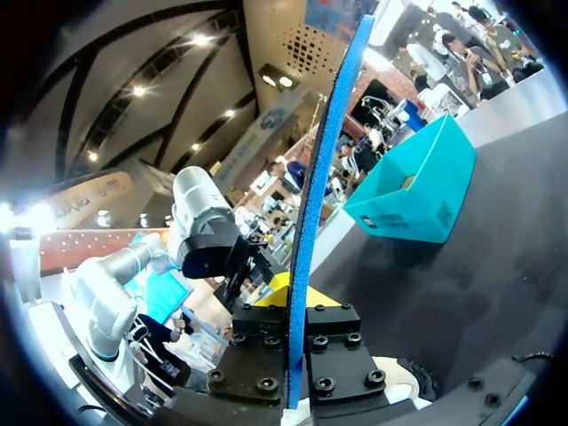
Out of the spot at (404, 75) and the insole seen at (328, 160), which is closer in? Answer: the insole seen at (328, 160)
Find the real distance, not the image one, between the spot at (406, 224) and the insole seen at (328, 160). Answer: about 0.4 m
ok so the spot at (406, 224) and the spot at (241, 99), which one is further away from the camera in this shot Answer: the spot at (241, 99)
